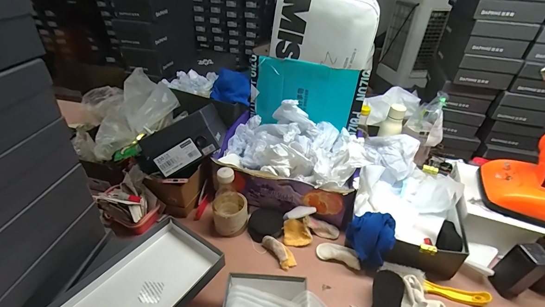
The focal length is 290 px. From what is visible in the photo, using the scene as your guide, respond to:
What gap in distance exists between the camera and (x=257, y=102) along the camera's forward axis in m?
0.983

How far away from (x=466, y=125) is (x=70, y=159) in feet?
3.772

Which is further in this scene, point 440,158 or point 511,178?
point 440,158

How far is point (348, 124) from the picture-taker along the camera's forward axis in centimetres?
90.7

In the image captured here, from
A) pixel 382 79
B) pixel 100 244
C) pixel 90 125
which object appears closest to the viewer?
pixel 100 244

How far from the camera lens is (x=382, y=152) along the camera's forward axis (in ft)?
2.886

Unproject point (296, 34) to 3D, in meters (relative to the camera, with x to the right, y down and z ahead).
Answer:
(0.070, -0.345, 0.832)

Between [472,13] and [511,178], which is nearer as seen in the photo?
[511,178]

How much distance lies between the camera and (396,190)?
85.3cm

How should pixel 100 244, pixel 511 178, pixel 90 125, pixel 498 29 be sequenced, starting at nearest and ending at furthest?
pixel 100 244, pixel 511 178, pixel 498 29, pixel 90 125

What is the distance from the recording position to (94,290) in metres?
0.518

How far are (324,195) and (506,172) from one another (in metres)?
0.471

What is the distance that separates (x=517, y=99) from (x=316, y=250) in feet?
2.586

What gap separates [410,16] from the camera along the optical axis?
6.926 feet

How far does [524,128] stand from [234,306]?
3.442 feet

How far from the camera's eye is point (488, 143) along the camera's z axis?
100.1 cm

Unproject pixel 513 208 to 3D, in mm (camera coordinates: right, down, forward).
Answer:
(566, 130, 674)

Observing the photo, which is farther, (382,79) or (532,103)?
(382,79)

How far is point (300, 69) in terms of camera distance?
86.8cm

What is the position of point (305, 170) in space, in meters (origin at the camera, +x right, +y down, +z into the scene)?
(0.095, 0.050, 0.822)

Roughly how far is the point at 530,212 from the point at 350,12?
63.9 cm

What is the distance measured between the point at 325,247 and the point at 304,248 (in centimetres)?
5.4

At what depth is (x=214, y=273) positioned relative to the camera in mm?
549
